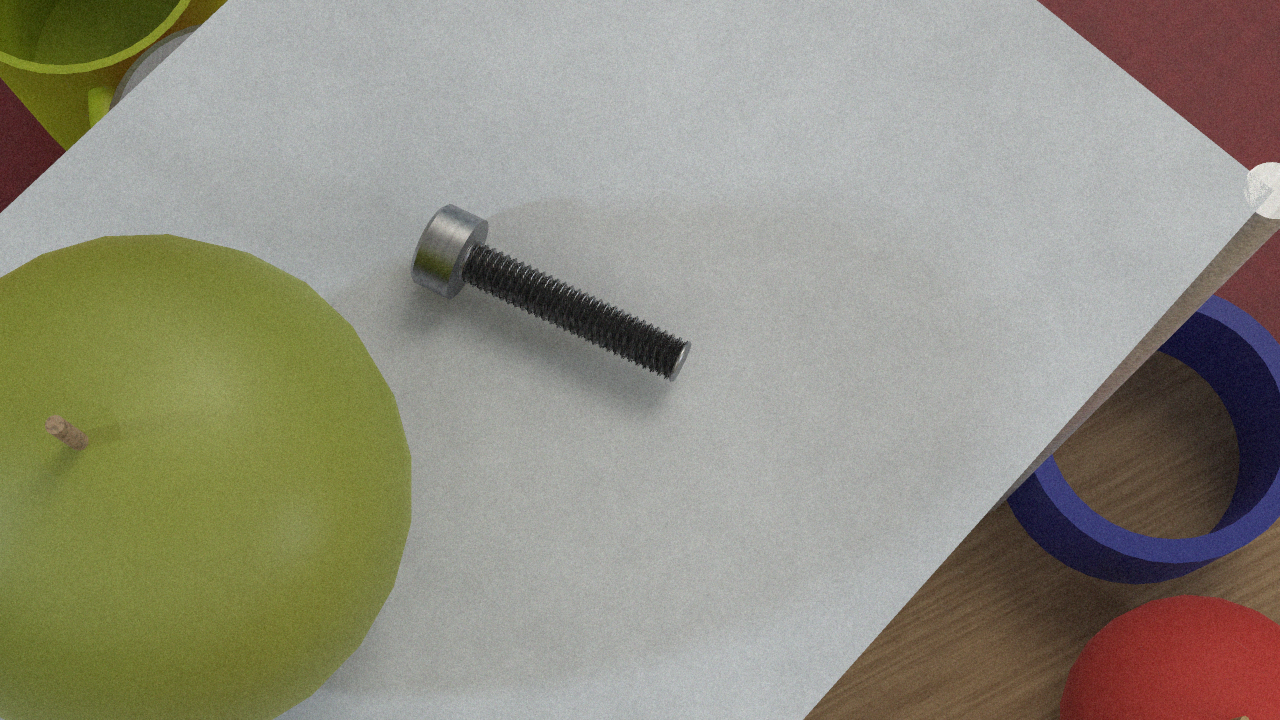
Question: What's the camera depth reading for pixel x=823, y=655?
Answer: Around 30.5 centimetres

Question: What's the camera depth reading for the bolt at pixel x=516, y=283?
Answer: Around 31.2 centimetres

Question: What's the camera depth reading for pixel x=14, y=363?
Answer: Around 24.7 centimetres

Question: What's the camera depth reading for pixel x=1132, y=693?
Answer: Around 53.3 centimetres

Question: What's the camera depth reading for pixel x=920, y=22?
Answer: Around 33.5 centimetres

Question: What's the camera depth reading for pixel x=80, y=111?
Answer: Around 59.5 centimetres

